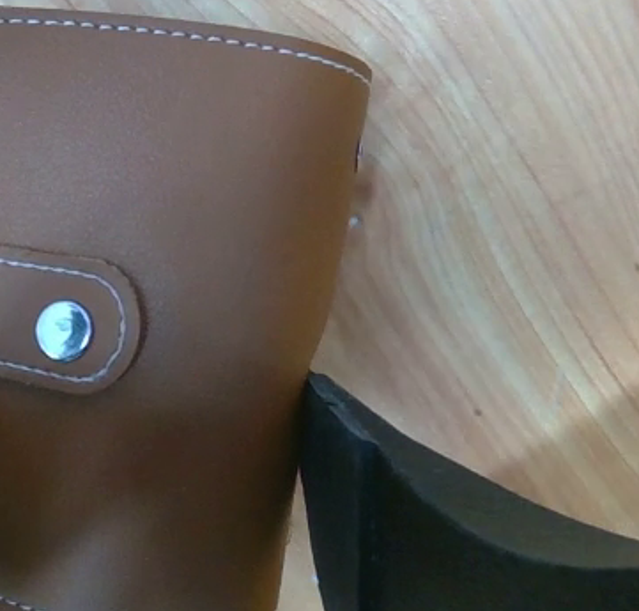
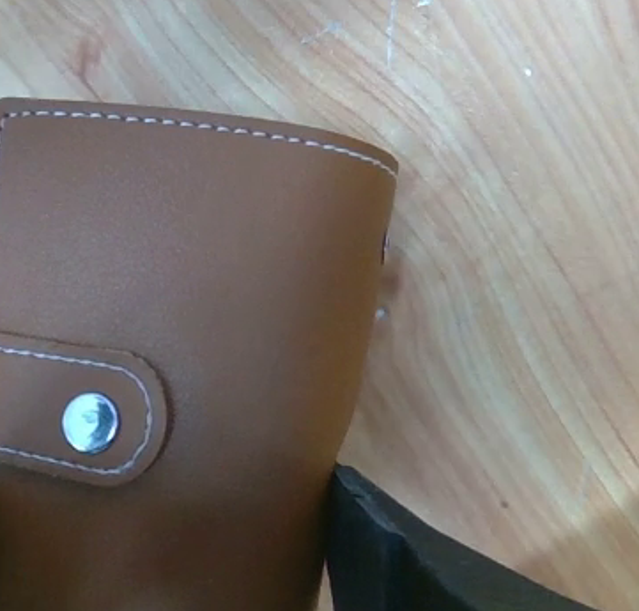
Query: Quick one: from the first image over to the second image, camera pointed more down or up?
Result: Up
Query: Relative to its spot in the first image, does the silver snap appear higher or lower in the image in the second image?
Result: Lower
